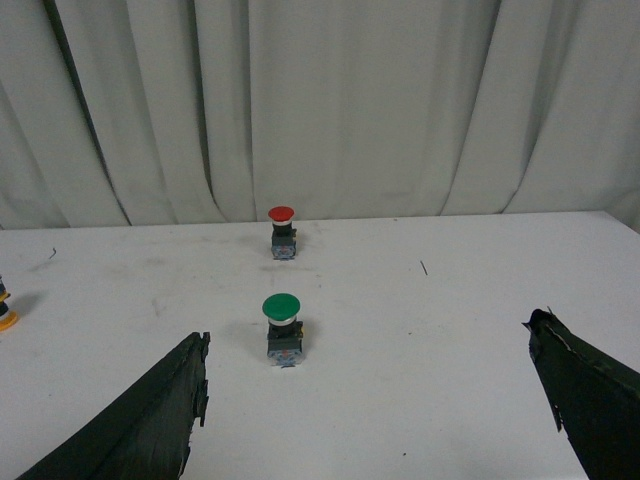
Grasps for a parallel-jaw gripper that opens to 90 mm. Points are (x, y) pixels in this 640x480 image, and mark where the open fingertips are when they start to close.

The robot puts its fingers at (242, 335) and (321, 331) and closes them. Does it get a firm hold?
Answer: Yes

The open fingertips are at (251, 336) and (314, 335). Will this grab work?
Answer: Yes

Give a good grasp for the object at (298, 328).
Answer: [[254, 328], [310, 325]]

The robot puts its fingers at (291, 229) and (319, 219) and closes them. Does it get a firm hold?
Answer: No

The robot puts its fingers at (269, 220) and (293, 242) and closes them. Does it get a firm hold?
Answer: Yes

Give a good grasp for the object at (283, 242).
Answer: [[267, 235], [297, 224]]

